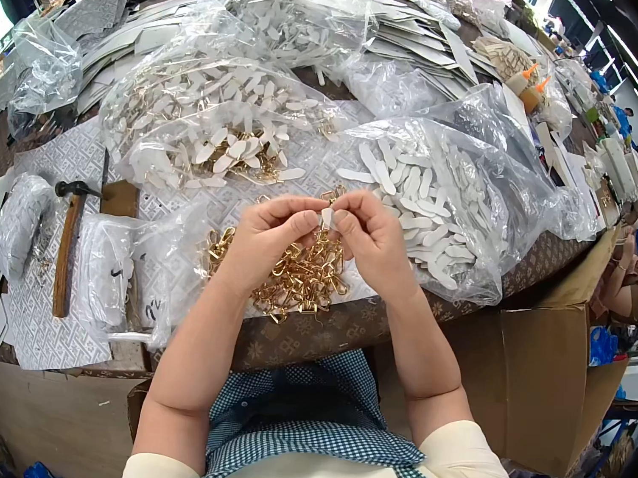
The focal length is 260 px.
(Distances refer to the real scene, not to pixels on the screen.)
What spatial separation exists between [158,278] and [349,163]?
0.343m

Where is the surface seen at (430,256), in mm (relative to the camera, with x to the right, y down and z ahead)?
(174, 27, 379)

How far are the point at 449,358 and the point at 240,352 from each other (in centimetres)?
27.5

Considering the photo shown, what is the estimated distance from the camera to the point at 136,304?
29.6cm

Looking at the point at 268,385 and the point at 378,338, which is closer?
the point at 378,338

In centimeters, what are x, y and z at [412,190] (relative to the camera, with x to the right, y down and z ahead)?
(15.3, -7.8, 39.9)

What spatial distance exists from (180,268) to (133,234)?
8.5 centimetres

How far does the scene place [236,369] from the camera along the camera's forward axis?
30.8 cm

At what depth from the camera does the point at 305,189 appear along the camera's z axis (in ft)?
1.274

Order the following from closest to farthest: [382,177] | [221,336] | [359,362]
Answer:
[221,336], [382,177], [359,362]

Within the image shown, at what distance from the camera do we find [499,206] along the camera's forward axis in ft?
1.435

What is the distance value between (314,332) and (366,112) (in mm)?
400

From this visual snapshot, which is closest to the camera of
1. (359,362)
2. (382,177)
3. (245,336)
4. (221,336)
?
(221,336)

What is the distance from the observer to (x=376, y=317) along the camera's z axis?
35.4cm

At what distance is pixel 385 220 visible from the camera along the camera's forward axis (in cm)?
26.2

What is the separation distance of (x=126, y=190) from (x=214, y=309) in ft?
0.888

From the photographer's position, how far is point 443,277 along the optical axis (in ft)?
1.232

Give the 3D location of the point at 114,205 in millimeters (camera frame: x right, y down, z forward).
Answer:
(-328, -56, 322)

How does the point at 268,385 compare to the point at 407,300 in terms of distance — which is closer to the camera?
the point at 407,300

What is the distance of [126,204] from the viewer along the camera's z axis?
0.327m

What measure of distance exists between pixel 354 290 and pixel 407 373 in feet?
0.463

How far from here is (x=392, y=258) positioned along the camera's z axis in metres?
0.261

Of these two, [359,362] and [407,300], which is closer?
[407,300]
